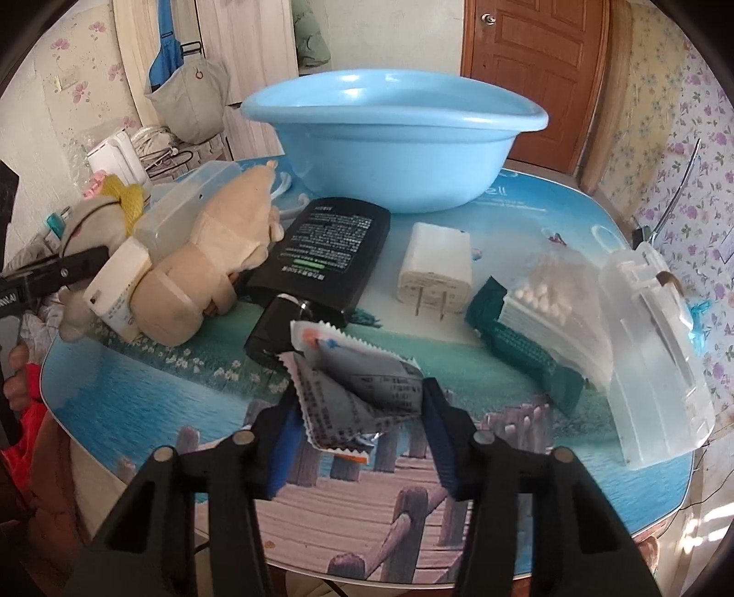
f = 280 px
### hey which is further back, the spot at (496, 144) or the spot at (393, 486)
Comparing how far the spot at (496, 144) and the spot at (393, 486) are from the camera, the farther is the spot at (496, 144).

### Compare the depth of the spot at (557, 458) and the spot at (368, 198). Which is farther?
Comparing the spot at (368, 198) and the spot at (557, 458), the more distant object is the spot at (368, 198).

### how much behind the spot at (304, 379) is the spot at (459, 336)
Taking the spot at (304, 379) as the reference, the spot at (459, 336) is farther away by 42 millimetres.

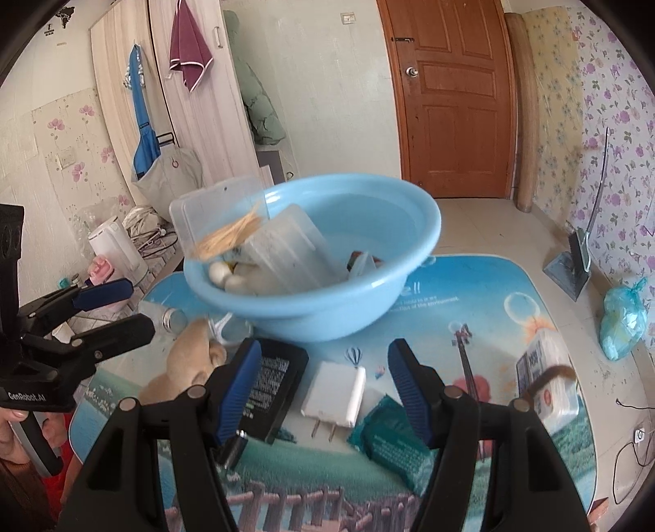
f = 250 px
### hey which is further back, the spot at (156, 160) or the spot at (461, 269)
Comparing how far the spot at (156, 160) and the spot at (461, 269) are from the camera, the farther is the spot at (156, 160).

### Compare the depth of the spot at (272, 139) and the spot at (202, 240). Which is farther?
Comparing the spot at (202, 240) and the spot at (272, 139), the more distant object is the spot at (272, 139).

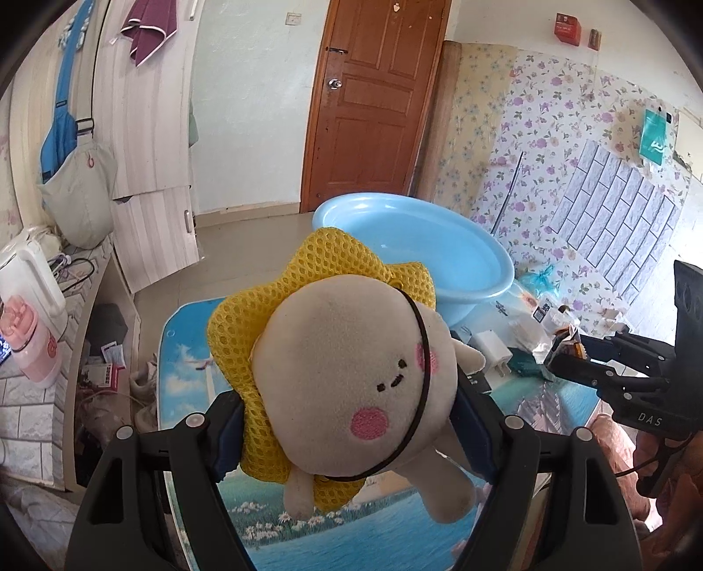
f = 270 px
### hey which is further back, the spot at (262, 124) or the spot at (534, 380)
Comparing how far the spot at (262, 124) and the spot at (534, 380) are from the camera, the farther is the spot at (262, 124).

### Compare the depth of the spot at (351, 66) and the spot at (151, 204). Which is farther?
Comparing the spot at (151, 204) and the spot at (351, 66), the more distant object is the spot at (351, 66).

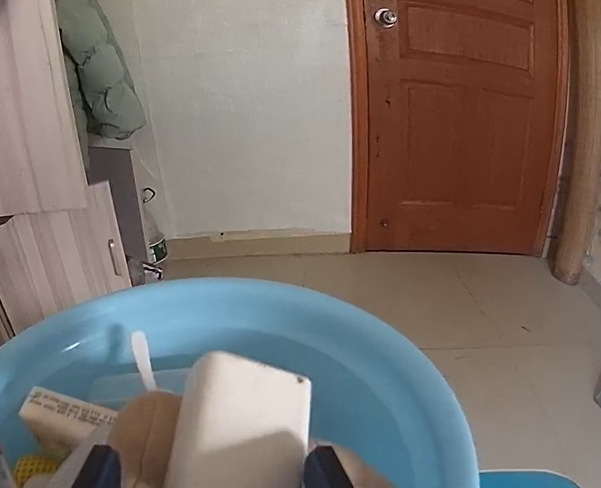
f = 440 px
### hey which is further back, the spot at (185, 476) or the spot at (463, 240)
Comparing how far the spot at (185, 476) and the spot at (463, 240) are from the camera, the farther is the spot at (463, 240).

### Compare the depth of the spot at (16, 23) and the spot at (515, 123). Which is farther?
Comparing the spot at (515, 123) and the spot at (16, 23), the more distant object is the spot at (515, 123).

